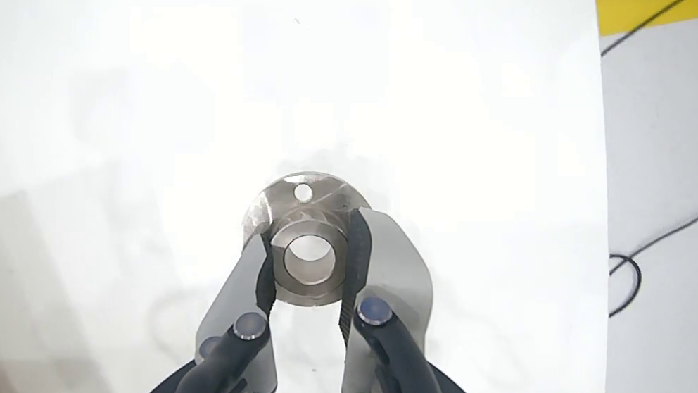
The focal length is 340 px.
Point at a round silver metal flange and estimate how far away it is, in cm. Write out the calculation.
Location: (306, 209)
Edges: (279, 299), (318, 172)
Size in the image = sqrt((318 - 279)^2 + (299 - 172)^2) = 133 px
Actual size: about 4.9 cm
Depth = focal length * actual size / size in the image = 340 * 4.9 / 133 = 12.5 cm
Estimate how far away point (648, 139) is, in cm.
62.8
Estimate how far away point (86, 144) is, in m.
0.176
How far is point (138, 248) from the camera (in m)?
0.190
